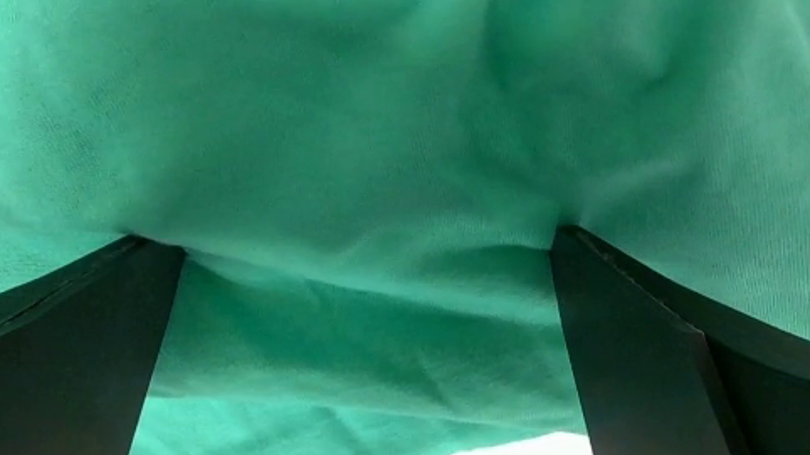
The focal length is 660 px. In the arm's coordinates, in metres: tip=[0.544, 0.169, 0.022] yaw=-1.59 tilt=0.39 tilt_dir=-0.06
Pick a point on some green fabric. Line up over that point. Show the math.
Green fabric: pixel (335, 24)
Where the gripper would land: (363, 237)
Error right in the picture ≈ -0.005 m
Error up in the picture ≈ 0.049 m
Picture right, in the arm's axes = (cos(yaw), sin(yaw)) = (cos(-1.59), sin(-1.59)) = (-0.019, -1.000)
Picture up, in the arm's axes = (-sin(yaw), cos(yaw)) = (1.000, -0.019)
Move = error right × picture right + error up × picture up = -0.005 × (-0.019, -1.000) + 0.049 × (1.000, -0.019) = (0.049, 0.004) m
Target = tip + move = (0.544, 0.169) + (0.049, 0.004) = (0.593, 0.173) m
Length of the move = √(0.049² + 0.004²) = 0.049 m
Already lined up (within 0.02 m)? 0.049 ≥ 0.02, so no
